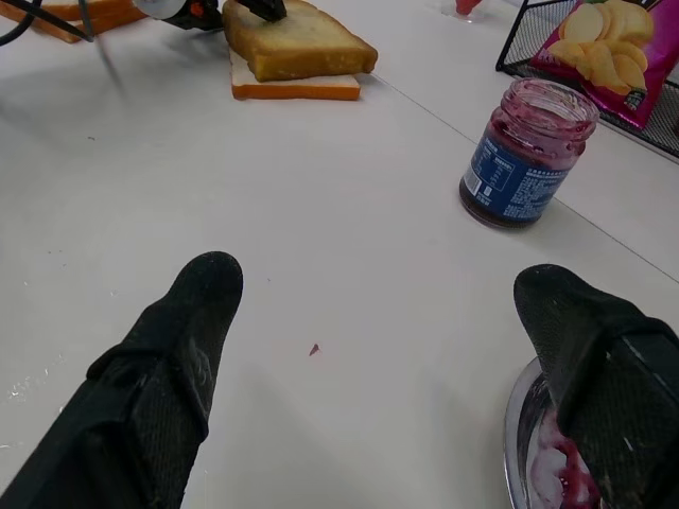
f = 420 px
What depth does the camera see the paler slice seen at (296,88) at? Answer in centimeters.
Looks like 35.1cm.
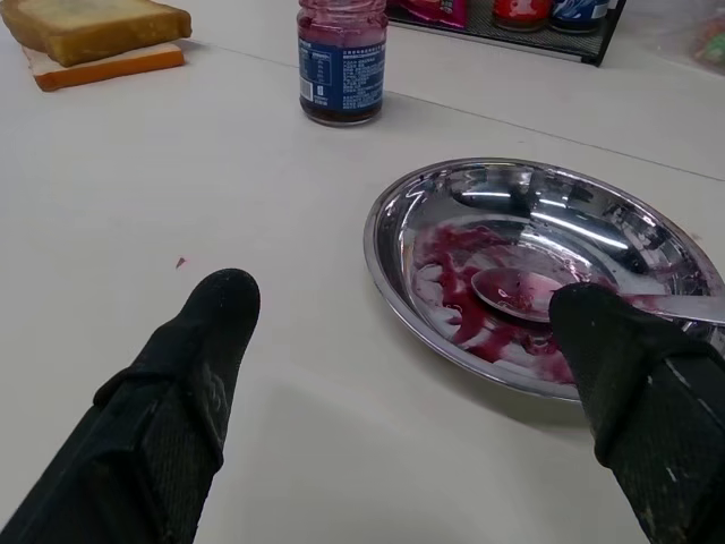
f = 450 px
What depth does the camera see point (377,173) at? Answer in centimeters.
Looks like 26.0cm.
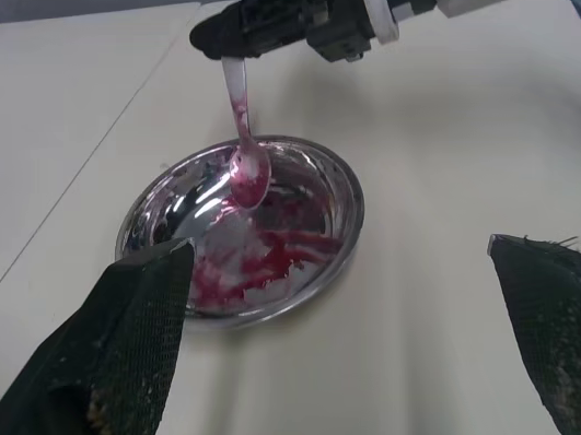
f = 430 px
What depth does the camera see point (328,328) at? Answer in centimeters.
Looks like 21.2cm.
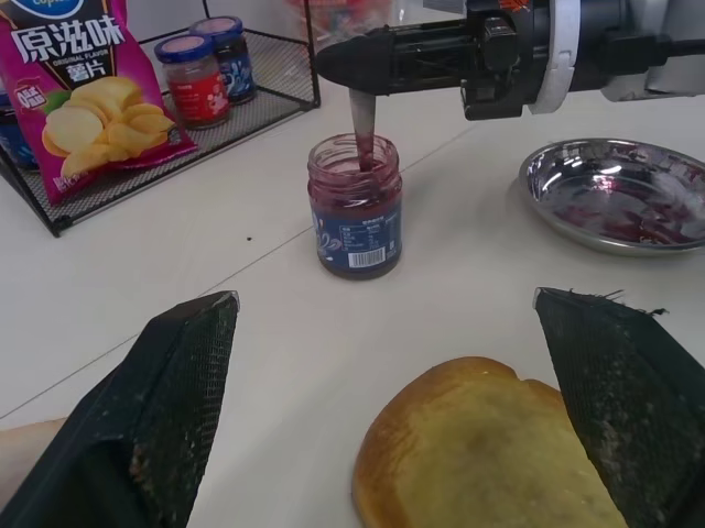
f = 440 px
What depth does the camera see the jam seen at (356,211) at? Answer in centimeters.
Looks like 25.2cm.
